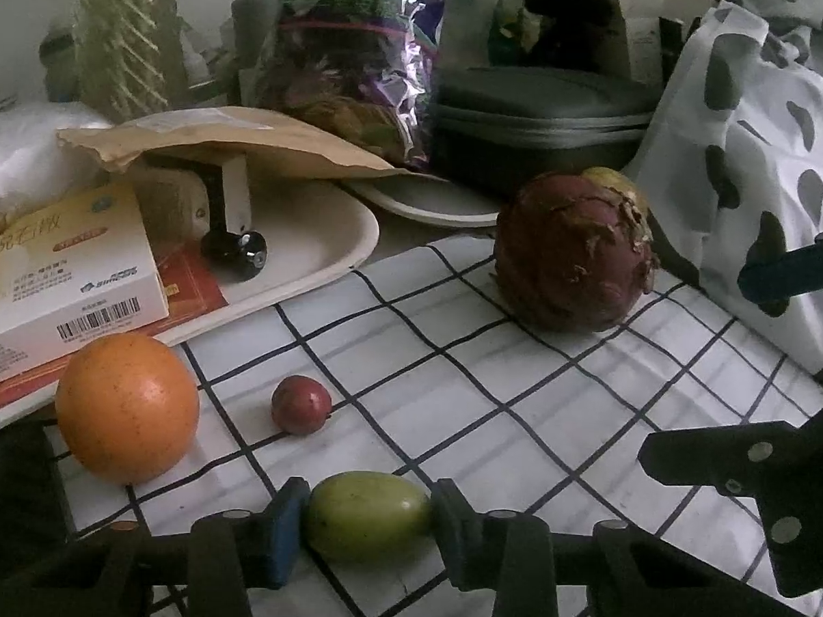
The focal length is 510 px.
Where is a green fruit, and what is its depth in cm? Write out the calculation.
Pixel: (361, 516)
Opposite edges: (366, 471), (366, 559)
Size in the image = 559 - 471 = 88 px
Real size ~ 2.5 cm
Distance = focal length * real size / size in the image = 510 * 2.5 / 88 = 14.5 cm
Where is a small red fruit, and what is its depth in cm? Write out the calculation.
Pixel: (301, 402)
Opposite edges: (272, 395), (328, 417)
Size in the image = sqrt((328 - 272)**2 + (417 - 395)**2) = 60 px
Real size ~ 2.2 cm
Distance = focal length * real size / size in the image = 510 * 2.2 / 60 = 18.7 cm
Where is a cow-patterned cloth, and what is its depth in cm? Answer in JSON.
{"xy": [718, 167], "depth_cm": 24.7}
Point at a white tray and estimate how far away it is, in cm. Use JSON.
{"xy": [320, 232], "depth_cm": 27.8}
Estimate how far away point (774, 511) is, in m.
0.085
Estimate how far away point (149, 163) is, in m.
0.253
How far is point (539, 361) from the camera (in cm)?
21.8
